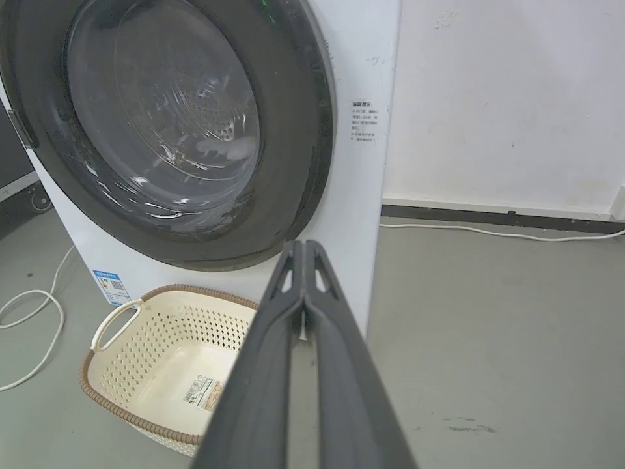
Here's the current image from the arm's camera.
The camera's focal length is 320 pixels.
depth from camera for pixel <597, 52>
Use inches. 29.6 in.
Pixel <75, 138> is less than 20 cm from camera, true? No.
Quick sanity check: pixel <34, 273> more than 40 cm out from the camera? Yes.
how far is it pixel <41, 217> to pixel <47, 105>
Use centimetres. 96.1 cm.
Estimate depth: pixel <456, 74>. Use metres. 0.838 m.
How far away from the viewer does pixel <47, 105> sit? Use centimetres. 47.0 cm.
